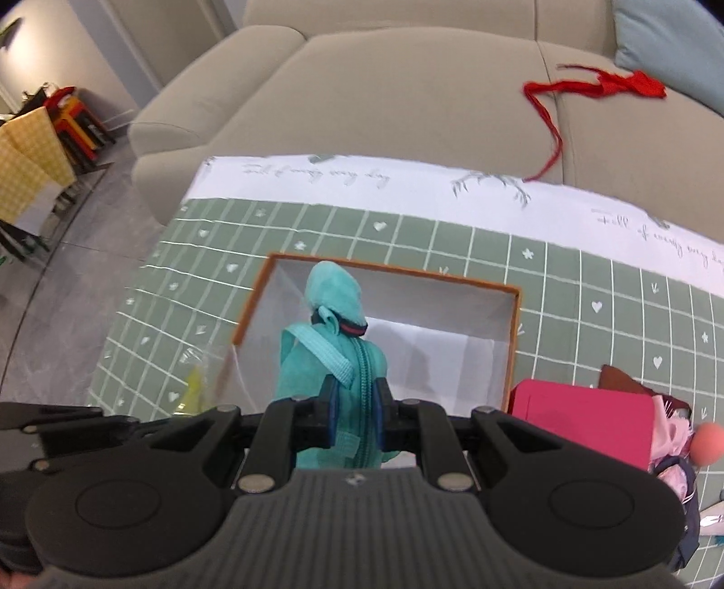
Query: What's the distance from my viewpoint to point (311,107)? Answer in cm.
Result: around 60.5 cm
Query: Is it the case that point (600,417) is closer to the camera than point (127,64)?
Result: yep
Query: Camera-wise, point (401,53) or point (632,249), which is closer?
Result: point (632,249)
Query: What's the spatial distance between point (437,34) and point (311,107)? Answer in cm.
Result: around 43.8 cm
